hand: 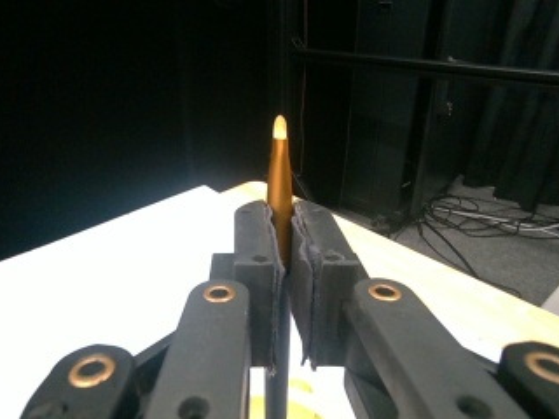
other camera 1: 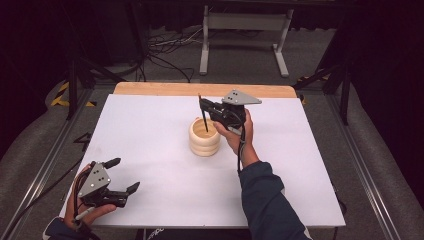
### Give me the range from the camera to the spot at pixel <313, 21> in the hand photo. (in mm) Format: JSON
{"estimate_mm": 1284}

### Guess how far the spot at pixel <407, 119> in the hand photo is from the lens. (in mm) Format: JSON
{"estimate_mm": 1426}

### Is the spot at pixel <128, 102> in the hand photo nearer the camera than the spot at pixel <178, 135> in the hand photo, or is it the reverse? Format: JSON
{"estimate": "spot at pixel <128, 102> in the hand photo"}

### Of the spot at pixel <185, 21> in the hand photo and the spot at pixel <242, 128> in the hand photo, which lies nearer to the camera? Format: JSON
{"estimate": "spot at pixel <185, 21> in the hand photo"}

